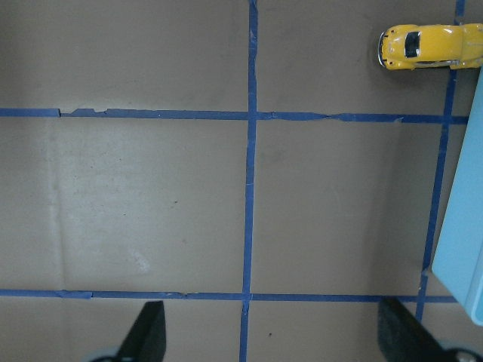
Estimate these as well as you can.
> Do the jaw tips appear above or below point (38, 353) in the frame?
Above.
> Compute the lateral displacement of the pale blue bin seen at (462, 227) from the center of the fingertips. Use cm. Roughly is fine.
Right by 24 cm.
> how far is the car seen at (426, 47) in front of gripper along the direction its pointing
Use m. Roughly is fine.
0.23 m.
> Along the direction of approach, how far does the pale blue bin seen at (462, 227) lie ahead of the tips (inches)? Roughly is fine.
10 in.
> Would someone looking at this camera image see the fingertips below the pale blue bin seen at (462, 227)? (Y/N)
Y.
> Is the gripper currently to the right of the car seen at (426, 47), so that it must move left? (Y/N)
N.
